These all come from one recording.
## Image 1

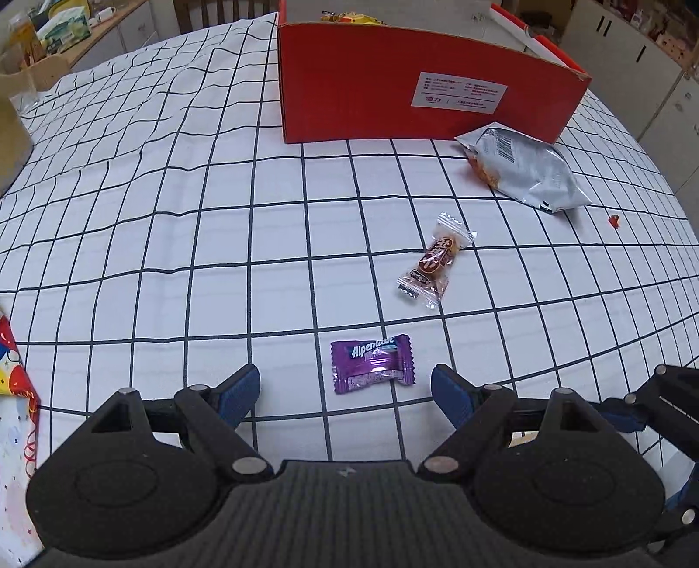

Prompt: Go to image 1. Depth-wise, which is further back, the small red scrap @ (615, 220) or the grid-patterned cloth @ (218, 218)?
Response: the small red scrap

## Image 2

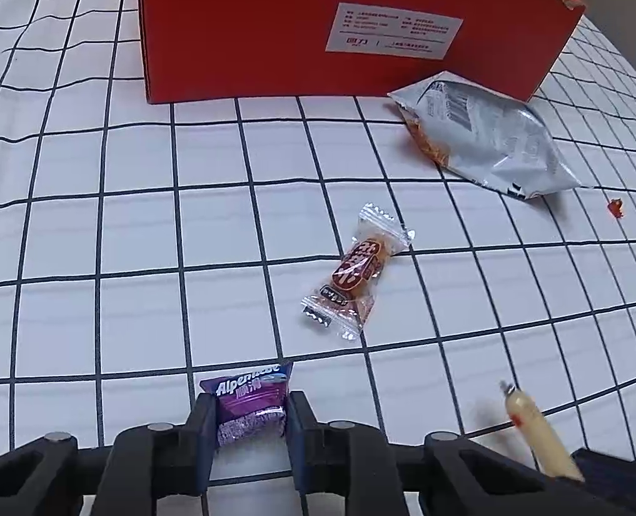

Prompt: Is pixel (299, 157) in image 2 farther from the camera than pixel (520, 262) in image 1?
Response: yep

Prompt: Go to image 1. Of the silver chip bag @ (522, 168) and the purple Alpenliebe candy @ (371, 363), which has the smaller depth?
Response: the purple Alpenliebe candy

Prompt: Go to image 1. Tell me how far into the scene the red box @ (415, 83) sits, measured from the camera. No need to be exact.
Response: about 8 inches

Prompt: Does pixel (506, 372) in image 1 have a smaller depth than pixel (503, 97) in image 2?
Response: yep

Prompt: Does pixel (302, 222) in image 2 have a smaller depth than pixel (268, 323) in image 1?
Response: nope

